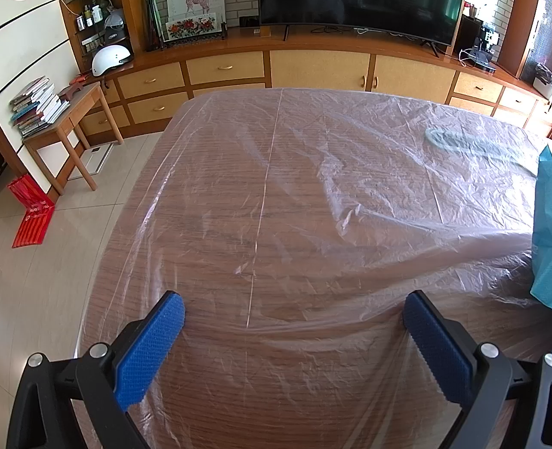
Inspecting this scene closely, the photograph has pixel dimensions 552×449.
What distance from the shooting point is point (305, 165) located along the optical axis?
0.16 metres

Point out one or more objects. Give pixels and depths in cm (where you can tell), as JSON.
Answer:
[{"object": "thin clear plastic sheet", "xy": [339, 184]}, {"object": "wooden table", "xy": [296, 416], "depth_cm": 8.2}]

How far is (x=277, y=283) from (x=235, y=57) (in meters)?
1.43

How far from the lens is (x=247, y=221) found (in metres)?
0.14

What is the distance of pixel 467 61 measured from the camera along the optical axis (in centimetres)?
116.1

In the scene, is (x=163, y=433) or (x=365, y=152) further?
(x=365, y=152)

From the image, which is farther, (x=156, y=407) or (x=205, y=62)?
(x=205, y=62)

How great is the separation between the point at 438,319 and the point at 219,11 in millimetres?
1882

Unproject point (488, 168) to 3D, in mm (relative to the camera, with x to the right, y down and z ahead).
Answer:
(166, -44, 156)

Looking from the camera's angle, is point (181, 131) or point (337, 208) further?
point (181, 131)

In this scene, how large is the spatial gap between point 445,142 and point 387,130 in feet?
0.17

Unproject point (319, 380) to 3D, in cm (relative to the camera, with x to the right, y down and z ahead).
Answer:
(1.6, 6.1, 9.1)

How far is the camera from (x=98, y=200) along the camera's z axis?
121.7cm

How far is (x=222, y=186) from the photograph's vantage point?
152 millimetres

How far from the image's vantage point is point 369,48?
44.18 inches

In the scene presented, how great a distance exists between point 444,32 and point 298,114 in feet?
5.70

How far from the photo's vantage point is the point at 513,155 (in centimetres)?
16.8

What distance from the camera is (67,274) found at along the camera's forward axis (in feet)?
3.19
